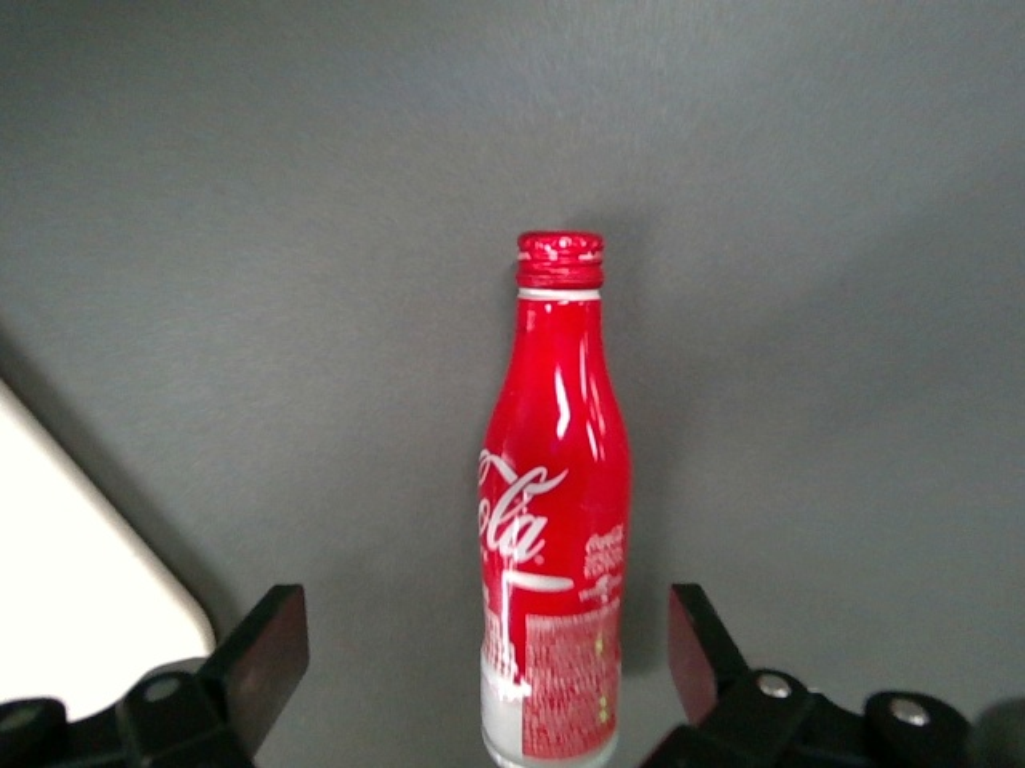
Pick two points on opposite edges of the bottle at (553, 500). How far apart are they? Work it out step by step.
Actual size ≈ 4.6 cm
Edge pixels: (479, 500), (628, 500)
Size in the image = 628 − 479 = 149 px
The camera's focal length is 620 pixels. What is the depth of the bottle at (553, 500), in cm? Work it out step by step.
Depth = focal length × actual size ÷ size in the image = 620 × 4.6 ÷ 149 = 19.1 cm
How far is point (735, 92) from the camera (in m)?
0.210
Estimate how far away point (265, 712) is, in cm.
11.8
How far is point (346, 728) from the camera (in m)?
0.259
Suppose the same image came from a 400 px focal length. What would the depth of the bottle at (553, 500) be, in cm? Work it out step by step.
Depth = focal length × actual size ÷ size in the image = 400 × 4.6 ÷ 149 = 12.3 cm
